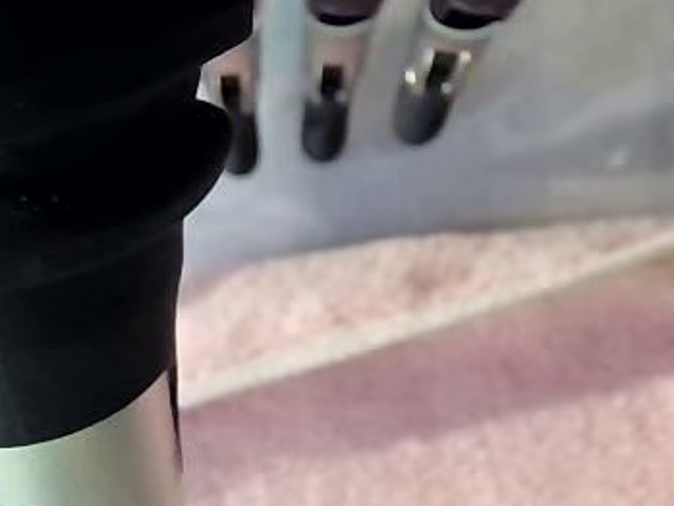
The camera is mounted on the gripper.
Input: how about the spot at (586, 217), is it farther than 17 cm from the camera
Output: yes
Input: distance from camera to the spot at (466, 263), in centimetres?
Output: It's 19.3 cm away.
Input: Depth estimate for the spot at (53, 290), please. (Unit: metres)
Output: 0.061 m or so.
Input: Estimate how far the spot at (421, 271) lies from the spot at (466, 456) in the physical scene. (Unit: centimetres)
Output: I'd say 5.8 cm.
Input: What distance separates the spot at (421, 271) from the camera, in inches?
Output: 7.5 in or so.
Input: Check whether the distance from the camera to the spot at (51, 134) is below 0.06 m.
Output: yes
